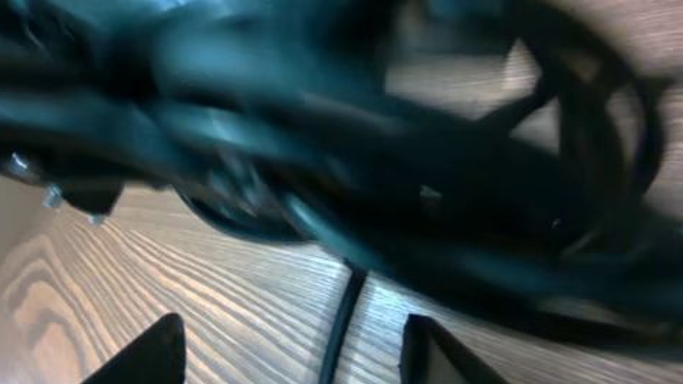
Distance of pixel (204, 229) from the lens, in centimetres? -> ~35.7 centimetres.
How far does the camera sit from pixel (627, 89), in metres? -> ~0.202 metres.
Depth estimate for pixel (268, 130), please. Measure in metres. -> ~0.070 metres.
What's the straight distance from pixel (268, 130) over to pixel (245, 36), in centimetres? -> ~1.6 centimetres.
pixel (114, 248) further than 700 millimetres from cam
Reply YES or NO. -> NO.
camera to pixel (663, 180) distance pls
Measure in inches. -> ~7.0 inches.
